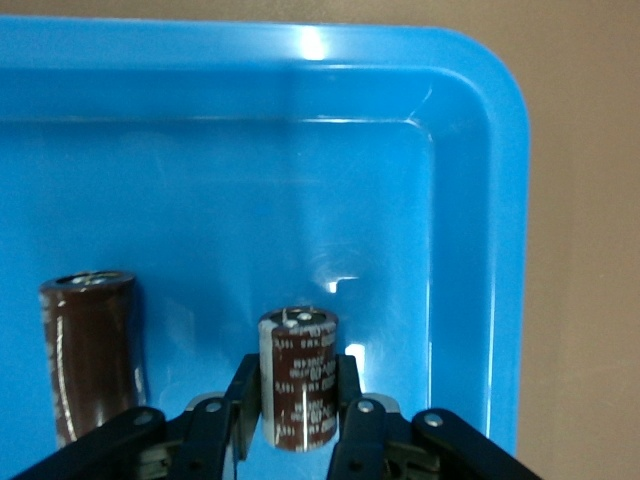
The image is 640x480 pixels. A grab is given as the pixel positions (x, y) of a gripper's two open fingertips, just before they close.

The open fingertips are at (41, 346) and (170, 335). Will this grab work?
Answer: Yes

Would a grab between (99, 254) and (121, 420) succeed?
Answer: Yes

